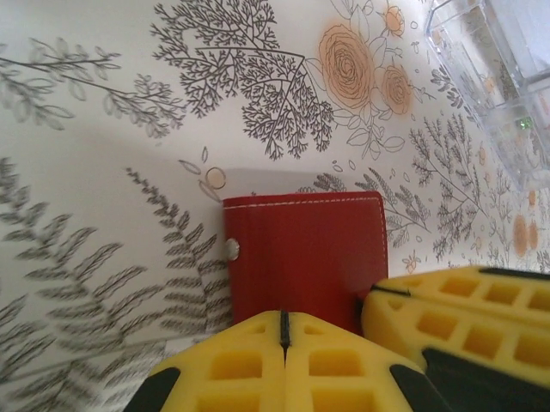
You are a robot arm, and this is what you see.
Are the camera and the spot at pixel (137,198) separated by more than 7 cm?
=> yes
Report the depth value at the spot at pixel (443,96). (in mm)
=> 220 mm
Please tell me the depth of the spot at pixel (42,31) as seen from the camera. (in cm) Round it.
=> 8 cm
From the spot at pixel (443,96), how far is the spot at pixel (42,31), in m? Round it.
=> 0.22 m
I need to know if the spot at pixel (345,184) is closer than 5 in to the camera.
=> no
